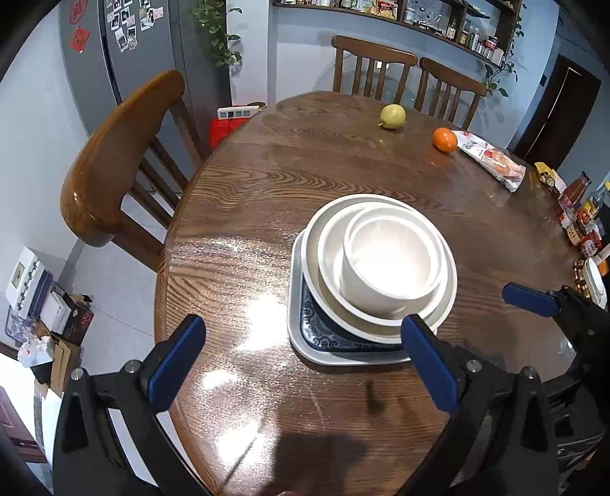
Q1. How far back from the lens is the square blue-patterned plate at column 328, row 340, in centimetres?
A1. roughly 20.2 cm

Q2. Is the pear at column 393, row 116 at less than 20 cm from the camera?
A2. no

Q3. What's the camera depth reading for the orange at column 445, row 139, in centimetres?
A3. roughly 39.7 cm

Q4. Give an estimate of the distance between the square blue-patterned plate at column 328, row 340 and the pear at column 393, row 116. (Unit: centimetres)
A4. roughly 45.0 cm

